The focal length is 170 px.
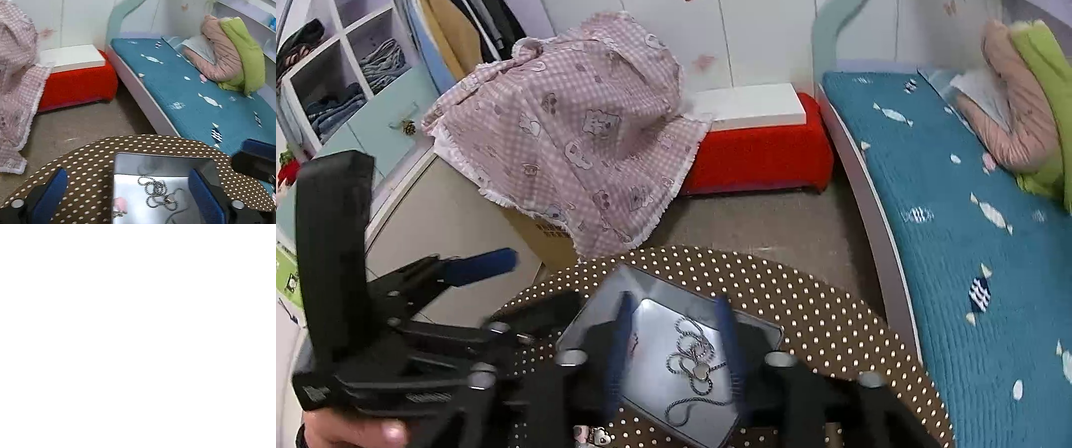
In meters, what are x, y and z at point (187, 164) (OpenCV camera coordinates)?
(0.072, 0.074, 0.225)

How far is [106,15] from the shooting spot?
3.792ft

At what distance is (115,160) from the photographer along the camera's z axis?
0.19 meters

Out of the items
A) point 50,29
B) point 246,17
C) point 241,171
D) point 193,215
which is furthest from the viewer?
point 246,17

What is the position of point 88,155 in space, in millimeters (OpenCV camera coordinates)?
(-79, 70, 254)

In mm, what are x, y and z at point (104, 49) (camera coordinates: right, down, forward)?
(-281, -550, 1374)

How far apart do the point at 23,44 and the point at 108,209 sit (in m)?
0.93

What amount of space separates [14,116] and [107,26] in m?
0.99

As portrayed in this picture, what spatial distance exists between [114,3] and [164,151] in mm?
1247

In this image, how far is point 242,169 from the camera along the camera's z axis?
0.358 ft

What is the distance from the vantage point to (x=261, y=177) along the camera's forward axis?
0.09 metres

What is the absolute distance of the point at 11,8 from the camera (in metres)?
0.59

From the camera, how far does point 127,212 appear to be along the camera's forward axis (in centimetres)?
20.3

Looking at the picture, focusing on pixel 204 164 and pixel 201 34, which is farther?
pixel 201 34

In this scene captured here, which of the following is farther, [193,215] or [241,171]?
[193,215]

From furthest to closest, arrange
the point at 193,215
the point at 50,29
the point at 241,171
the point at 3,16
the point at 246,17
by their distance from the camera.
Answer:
the point at 246,17
the point at 50,29
the point at 3,16
the point at 193,215
the point at 241,171

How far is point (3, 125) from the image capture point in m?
0.53

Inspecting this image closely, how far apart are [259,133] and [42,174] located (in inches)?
46.80

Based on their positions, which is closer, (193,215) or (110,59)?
(193,215)

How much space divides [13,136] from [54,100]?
0.50m

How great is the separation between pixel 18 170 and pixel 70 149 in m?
0.39

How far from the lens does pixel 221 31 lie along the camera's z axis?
106.0 cm

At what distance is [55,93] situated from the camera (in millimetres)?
1031
